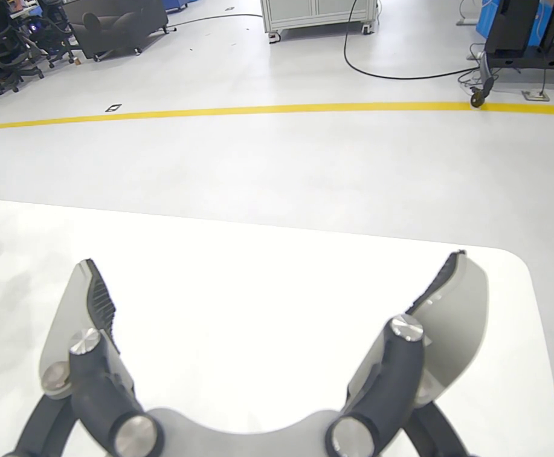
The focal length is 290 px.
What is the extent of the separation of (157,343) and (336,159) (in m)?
1.257

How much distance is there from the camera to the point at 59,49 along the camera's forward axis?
9.832 feet

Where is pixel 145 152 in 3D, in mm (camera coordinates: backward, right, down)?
(-1667, -795, -452)

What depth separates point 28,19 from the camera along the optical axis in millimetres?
2656

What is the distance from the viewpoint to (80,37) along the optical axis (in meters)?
2.710

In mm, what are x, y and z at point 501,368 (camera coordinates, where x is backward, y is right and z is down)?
(-276, 220, 137)

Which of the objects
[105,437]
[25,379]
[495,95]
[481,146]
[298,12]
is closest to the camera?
[105,437]

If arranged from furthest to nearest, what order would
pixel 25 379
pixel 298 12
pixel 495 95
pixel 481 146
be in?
pixel 298 12
pixel 495 95
pixel 481 146
pixel 25 379

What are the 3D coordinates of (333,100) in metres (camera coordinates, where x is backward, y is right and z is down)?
(-1.806, 0.331, -0.784)

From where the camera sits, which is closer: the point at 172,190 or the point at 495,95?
the point at 172,190

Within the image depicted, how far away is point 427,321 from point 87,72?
3745 mm

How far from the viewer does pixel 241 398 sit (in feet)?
0.944

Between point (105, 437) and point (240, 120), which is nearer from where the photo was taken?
point (105, 437)

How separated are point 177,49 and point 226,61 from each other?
30.51 inches

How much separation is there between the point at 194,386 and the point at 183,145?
62.02 inches

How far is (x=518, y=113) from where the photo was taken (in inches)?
59.95

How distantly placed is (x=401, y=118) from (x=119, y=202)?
154.9 centimetres

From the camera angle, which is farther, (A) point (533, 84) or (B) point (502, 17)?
(A) point (533, 84)

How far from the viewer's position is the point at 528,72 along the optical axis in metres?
1.793

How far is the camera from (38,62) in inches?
125.72

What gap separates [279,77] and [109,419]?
2326 millimetres

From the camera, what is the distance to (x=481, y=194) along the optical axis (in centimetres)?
119.1

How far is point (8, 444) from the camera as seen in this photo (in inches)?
10.86
